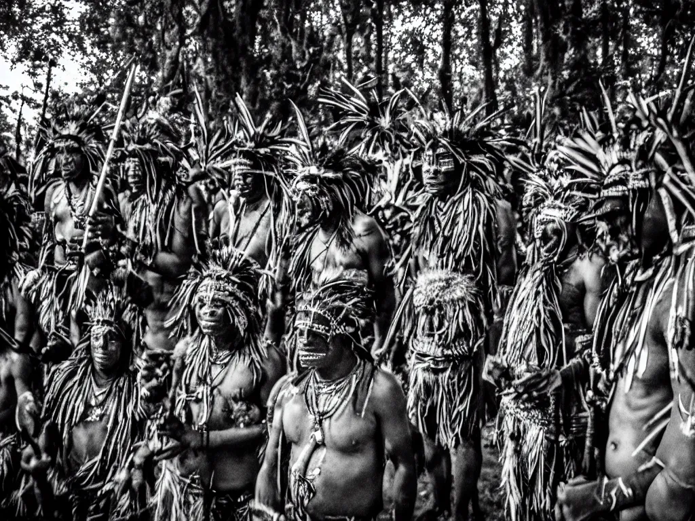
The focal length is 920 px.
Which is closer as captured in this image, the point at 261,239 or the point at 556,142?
the point at 556,142

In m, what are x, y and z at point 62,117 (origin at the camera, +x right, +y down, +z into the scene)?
(-2.19, -1.10, 7.06)

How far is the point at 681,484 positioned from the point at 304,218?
313 cm

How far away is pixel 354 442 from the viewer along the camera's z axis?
3.85 meters

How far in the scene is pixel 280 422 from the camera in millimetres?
4031

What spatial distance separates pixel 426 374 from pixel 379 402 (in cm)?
123

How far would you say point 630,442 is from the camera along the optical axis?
10.7ft

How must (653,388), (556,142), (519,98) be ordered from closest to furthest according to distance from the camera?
(653,388), (556,142), (519,98)

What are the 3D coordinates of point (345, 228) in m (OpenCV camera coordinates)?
(-0.01, -0.19, 5.54)

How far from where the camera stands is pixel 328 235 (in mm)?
5559

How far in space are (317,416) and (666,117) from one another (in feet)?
6.07

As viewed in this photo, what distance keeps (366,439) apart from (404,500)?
29 cm

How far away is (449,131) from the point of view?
17.5 ft

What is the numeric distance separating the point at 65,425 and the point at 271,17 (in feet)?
22.7

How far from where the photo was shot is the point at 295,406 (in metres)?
4.02

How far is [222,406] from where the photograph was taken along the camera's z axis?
4598 mm

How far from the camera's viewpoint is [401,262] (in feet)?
17.8

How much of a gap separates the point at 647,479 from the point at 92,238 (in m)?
4.03

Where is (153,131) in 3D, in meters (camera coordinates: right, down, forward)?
(-1.40, -0.93, 6.62)

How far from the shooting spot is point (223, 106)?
9.10m

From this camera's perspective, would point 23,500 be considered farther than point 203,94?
No

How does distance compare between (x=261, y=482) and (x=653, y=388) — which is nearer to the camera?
(x=653, y=388)

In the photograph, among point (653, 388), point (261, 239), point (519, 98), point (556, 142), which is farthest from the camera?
point (519, 98)
